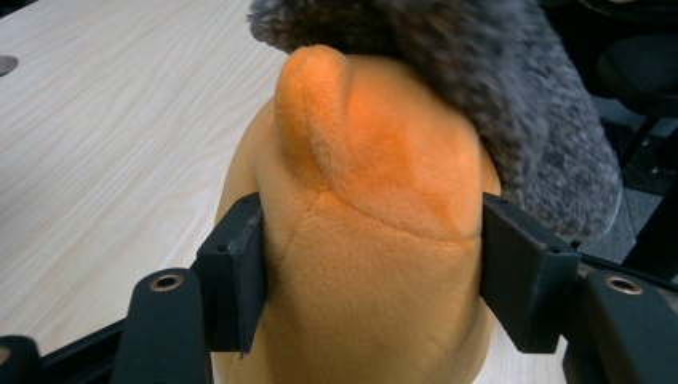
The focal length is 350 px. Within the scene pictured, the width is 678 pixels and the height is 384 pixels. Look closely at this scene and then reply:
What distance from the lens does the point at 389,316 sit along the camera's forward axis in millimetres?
77

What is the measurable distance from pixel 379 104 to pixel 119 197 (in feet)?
0.74

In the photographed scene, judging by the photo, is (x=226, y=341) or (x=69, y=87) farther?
(x=69, y=87)

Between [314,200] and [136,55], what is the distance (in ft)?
1.22

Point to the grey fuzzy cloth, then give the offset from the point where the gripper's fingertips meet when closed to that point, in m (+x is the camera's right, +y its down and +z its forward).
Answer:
(494, 88), offset (0.026, -0.031, -0.034)

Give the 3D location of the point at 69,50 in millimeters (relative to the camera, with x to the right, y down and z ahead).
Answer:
(-281, -148, 359)

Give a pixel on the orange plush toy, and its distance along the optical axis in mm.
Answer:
[368, 240], 76 mm

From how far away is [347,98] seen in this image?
0.260 ft

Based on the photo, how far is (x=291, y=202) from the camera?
0.08 metres

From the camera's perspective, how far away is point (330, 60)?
0.08 m

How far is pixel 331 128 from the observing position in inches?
2.99

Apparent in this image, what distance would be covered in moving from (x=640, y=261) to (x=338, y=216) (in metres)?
0.53

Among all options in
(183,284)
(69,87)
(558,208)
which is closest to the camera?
(183,284)

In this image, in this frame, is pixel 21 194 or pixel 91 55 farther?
pixel 91 55

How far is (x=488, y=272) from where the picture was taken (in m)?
0.08

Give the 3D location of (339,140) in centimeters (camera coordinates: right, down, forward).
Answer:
(0.0, -1.1, 7.6)

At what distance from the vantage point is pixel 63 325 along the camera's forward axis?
183 millimetres

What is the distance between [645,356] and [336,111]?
2.58 inches

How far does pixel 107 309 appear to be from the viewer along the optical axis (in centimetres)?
18.8
